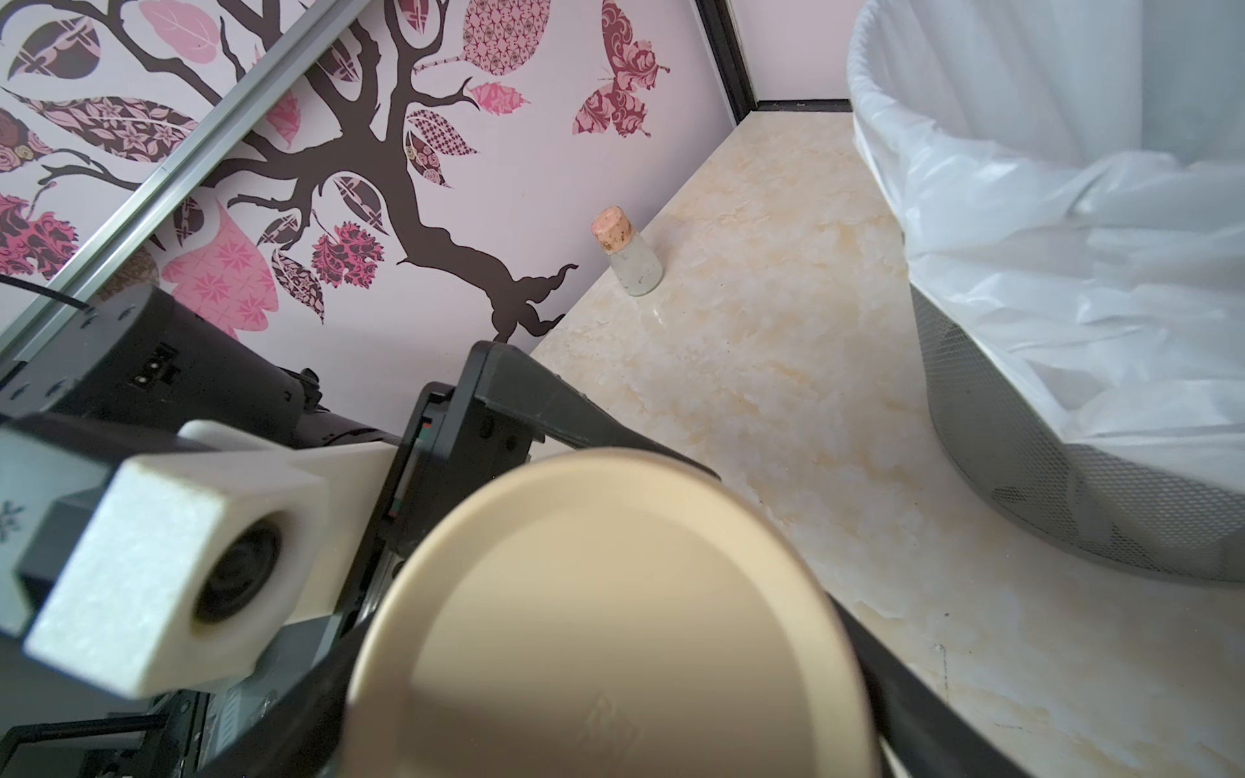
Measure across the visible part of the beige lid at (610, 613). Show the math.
Real span: about 7.4 cm
Endpoints: (377, 613), (834, 613)
Apparent span = 834 - 377 = 457 px
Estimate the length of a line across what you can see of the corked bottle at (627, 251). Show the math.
Real span: about 12.0 cm
Endpoints: (603, 212), (651, 290)
Apparent span = sqrt((651 - 603)^2 + (290 - 212)^2) = 92 px
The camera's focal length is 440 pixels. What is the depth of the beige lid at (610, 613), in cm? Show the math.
Distance = focal length * real span / apparent span = 440 * 7.4 / 457 = 7.1 cm
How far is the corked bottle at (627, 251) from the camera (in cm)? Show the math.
Distance = focal length * real span / apparent span = 440 * 12.0 / 92 = 57.4 cm
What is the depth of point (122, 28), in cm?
41.2
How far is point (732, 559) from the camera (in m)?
0.073
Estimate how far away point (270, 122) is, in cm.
49.4
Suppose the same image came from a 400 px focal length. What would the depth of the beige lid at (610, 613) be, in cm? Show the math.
Distance = focal length * real span / apparent span = 400 * 7.4 / 457 = 6.5 cm
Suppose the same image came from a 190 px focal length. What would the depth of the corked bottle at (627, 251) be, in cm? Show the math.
Distance = focal length * real span / apparent span = 190 * 12.0 / 92 = 24.8 cm
